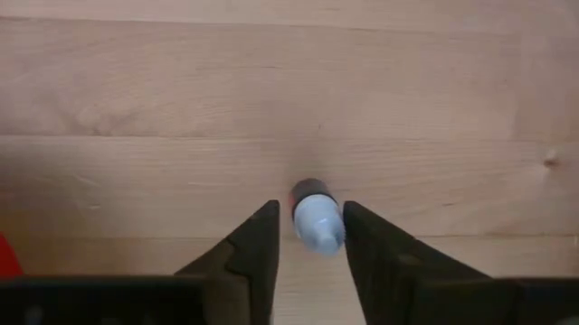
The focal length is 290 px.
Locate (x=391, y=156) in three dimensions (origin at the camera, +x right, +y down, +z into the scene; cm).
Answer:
(4.8, -0.3, 13.7)

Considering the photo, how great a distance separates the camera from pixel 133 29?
12.6 centimetres

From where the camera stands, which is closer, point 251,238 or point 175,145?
point 251,238

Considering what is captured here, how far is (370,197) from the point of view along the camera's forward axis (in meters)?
0.139

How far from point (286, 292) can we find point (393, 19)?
0.137 meters

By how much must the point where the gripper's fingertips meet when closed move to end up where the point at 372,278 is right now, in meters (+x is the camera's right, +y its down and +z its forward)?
(0.011, 0.012, -0.033)

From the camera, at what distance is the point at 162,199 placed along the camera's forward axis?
13.6 centimetres

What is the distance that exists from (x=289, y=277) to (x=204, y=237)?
4.5cm

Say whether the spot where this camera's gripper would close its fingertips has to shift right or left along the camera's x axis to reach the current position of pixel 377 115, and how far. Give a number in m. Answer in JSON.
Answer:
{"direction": "right", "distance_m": 0.031}

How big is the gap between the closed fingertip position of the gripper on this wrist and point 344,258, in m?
0.047

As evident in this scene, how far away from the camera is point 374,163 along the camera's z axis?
0.451 feet

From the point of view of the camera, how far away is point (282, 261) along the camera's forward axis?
0.466ft

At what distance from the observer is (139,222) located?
13.7 centimetres

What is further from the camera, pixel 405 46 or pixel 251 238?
pixel 405 46

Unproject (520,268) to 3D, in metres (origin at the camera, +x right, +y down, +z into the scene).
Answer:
(0.118, 0.053, 0.147)

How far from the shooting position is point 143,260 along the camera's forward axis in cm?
13.9

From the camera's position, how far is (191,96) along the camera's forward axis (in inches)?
5.15

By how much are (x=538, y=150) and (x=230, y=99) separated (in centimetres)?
14.8

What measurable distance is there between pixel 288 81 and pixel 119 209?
9.8 centimetres

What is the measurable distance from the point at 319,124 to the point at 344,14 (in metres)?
0.049

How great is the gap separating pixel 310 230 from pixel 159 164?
0.079m

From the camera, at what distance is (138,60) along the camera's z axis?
128 mm

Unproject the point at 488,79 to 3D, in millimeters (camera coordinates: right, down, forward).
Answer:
(92, -38, 134)

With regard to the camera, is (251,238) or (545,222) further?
(545,222)

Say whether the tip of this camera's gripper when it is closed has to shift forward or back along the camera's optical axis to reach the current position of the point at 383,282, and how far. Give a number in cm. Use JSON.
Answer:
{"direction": "back", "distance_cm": 3.9}
